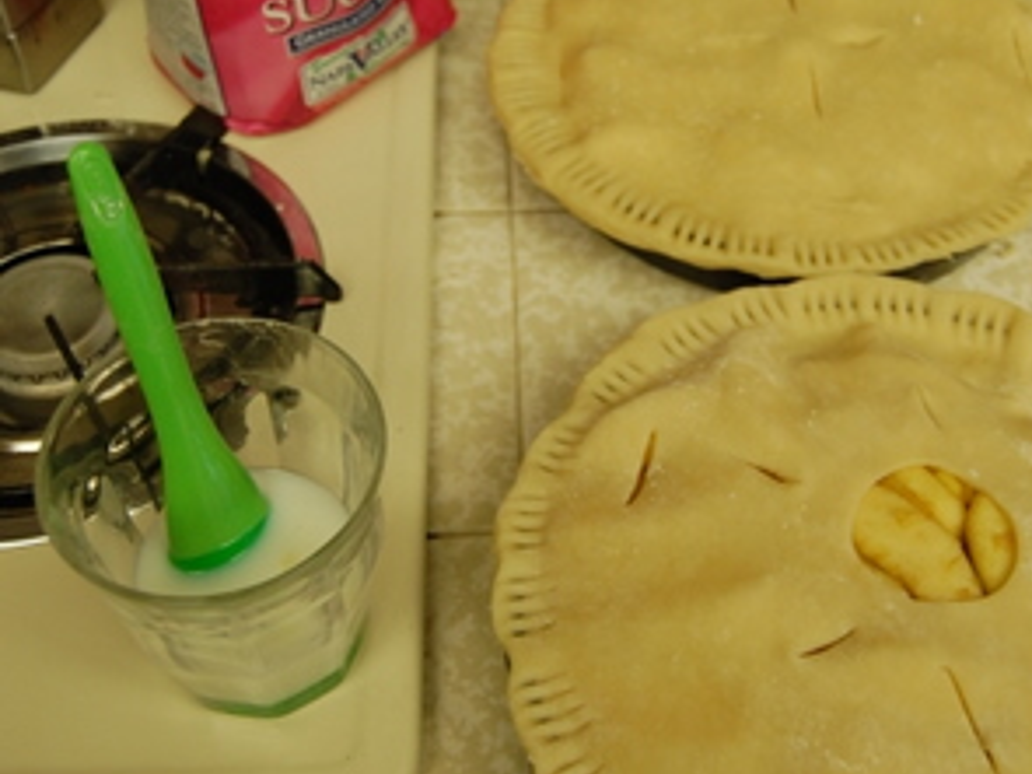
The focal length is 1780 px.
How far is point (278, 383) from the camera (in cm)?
63.1
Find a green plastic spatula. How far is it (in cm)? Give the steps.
Location: (166, 379)
Endpoints: (85, 141), (229, 562)
Span in pixels = sqrt((229 - 85)**2 + (562 - 141)**2) = 445 px
Actual span ~ 14.3 cm
Distance from the camera = focal length * actual span / span in pixels = 1780 * 14.3 / 445 = 57.2 cm
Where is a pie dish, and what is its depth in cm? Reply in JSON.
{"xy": [785, 89], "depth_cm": 76.1}
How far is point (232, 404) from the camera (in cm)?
63.2
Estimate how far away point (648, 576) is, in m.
0.610
